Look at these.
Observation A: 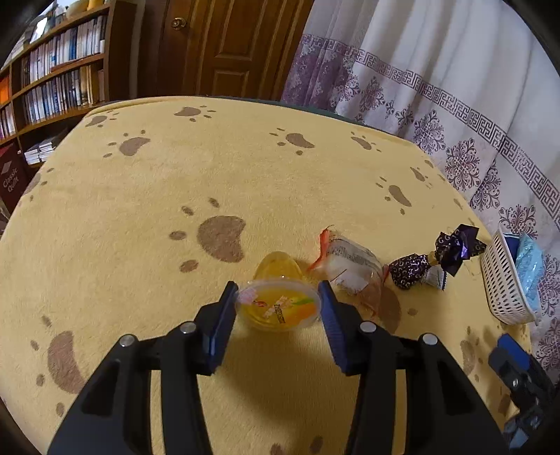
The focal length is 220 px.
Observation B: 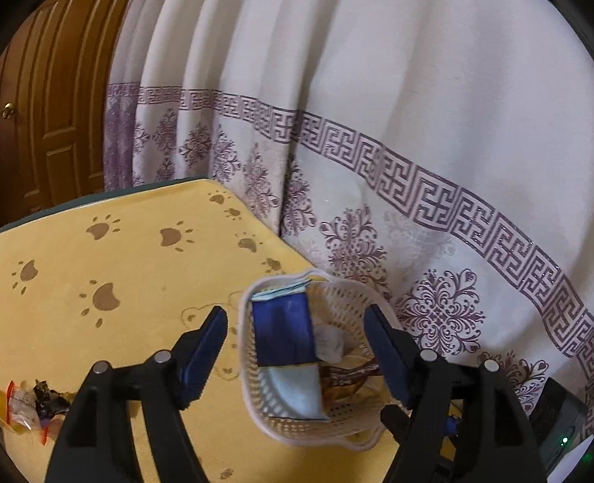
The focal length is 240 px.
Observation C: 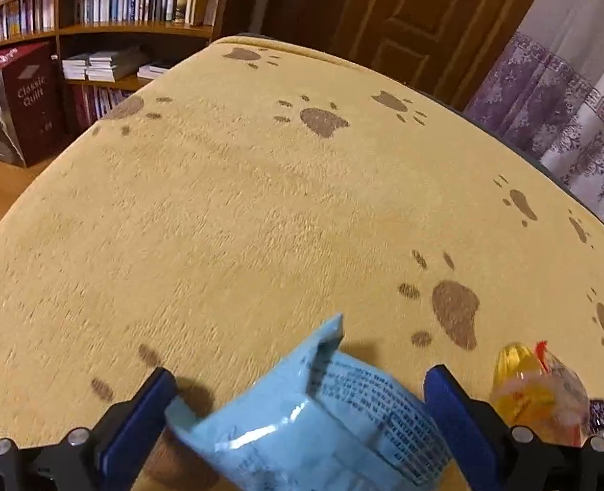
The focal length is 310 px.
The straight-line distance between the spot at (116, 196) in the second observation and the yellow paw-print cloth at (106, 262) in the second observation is eighteen centimetres.
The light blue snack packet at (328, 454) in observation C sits eight centimetres from the camera.
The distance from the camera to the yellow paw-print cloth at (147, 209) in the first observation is sixteen centimetres.
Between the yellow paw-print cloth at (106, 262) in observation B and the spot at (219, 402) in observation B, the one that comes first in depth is the spot at (219, 402) in observation B.
